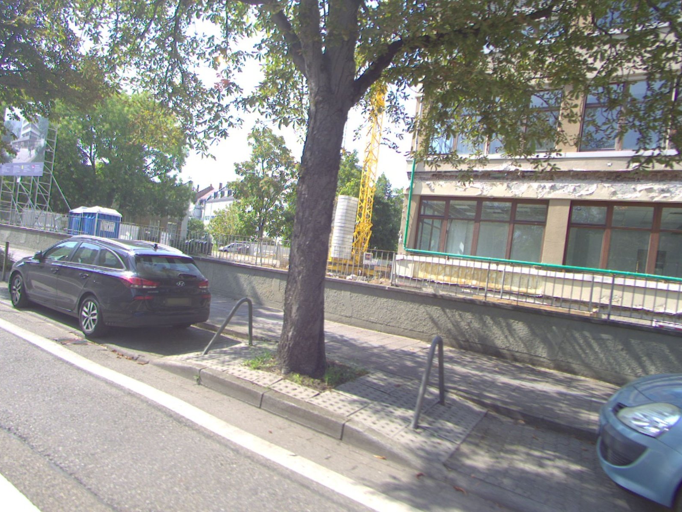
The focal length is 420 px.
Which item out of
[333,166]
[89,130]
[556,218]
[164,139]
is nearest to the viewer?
[333,166]

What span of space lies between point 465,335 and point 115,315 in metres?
6.15

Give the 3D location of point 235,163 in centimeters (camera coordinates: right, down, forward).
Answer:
(-1153, -969, 4565)

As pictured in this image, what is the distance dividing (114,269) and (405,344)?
525cm

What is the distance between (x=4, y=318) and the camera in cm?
688

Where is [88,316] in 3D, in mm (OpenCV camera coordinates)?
(-3861, 890, 6317)

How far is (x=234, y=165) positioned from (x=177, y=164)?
804cm

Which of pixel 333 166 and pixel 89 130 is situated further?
pixel 89 130

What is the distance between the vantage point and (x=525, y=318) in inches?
302

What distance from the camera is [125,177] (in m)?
40.2

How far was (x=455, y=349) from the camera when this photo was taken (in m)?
8.22

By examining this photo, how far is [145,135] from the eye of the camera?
26.0 feet

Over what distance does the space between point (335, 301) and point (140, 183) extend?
103 feet

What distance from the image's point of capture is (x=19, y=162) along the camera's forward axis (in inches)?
805

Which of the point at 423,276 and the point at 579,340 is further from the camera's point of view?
the point at 423,276

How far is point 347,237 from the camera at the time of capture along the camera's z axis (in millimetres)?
35063

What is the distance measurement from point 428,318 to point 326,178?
15.2ft

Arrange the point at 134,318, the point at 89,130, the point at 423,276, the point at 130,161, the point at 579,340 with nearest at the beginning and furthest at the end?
1. the point at 134,318
2. the point at 579,340
3. the point at 423,276
4. the point at 89,130
5. the point at 130,161

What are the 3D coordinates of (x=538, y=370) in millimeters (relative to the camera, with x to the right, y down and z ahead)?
(3435, 1920, 7390)

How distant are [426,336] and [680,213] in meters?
12.0

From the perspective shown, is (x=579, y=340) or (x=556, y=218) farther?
(x=556, y=218)

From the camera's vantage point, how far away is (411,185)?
18.6 m

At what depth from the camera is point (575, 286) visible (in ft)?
50.1
